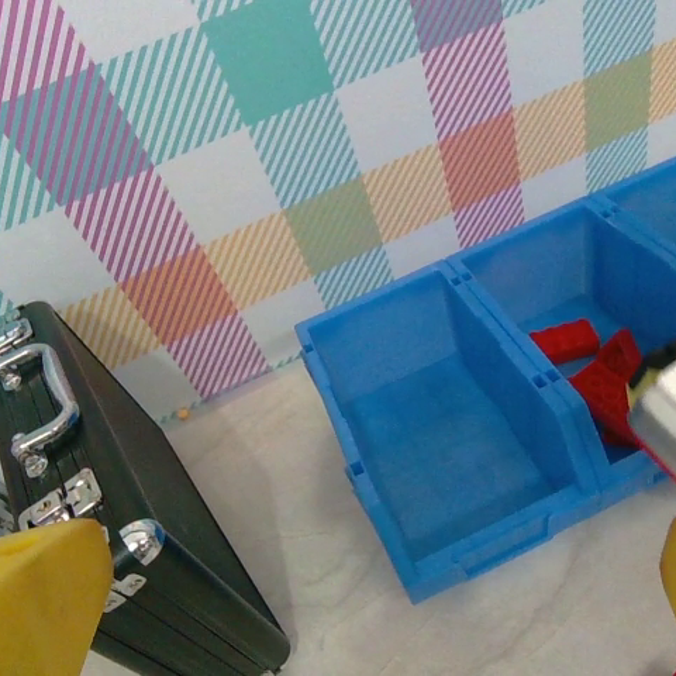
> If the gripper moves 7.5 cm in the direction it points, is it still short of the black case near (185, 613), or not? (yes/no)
yes
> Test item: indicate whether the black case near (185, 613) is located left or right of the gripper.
left
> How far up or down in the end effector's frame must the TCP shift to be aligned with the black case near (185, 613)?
down 19.2 cm
